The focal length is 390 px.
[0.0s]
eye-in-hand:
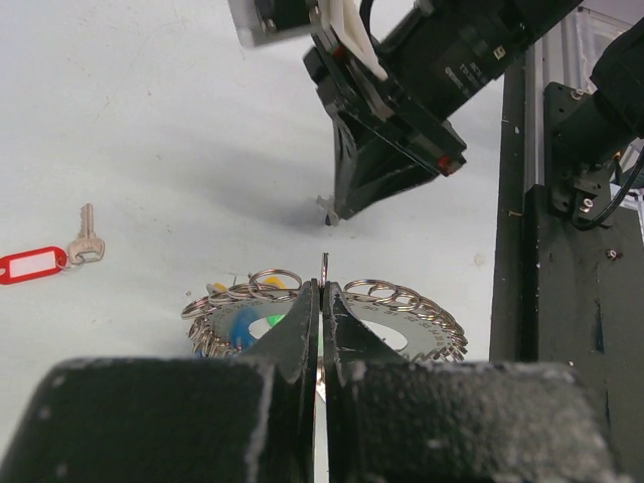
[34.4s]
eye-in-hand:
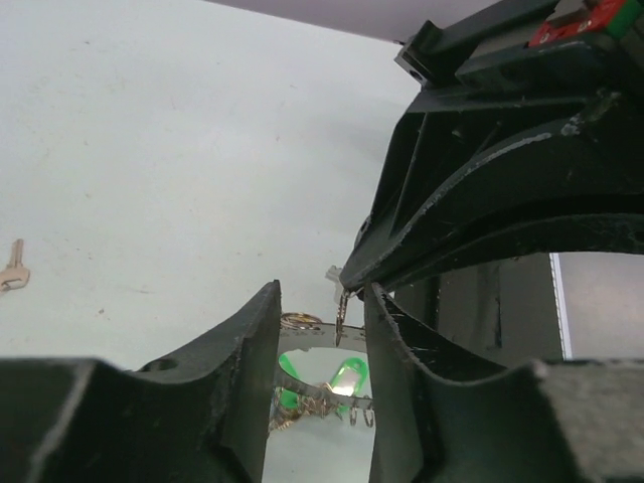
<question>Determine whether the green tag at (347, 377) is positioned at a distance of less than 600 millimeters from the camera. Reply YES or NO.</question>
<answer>YES</answer>
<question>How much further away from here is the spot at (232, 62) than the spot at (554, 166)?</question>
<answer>459 millimeters</answer>
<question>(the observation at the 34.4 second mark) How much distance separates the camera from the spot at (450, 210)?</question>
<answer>120 millimeters</answer>
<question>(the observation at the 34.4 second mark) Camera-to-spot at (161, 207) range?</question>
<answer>401 millimeters</answer>
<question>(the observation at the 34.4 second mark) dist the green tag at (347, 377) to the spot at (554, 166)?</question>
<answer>278 millimeters</answer>
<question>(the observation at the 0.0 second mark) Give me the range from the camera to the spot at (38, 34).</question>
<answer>394 millimeters</answer>
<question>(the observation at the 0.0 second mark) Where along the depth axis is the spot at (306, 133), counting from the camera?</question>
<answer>397 millimeters</answer>
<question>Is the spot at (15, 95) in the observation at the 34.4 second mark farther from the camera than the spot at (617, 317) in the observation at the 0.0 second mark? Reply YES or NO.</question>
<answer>YES</answer>
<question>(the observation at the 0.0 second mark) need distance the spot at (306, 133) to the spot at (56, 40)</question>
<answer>269 millimeters</answer>
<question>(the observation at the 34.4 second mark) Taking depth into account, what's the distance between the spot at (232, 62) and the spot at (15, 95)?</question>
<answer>265 millimeters</answer>
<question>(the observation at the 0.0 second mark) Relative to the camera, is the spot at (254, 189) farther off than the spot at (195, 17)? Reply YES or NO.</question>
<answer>NO</answer>
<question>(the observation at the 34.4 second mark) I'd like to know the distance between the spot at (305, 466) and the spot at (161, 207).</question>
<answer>277 millimeters</answer>
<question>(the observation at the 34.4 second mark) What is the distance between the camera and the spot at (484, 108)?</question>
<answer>107 millimeters</answer>
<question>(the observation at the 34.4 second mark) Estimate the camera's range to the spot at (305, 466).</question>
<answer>290 millimeters</answer>
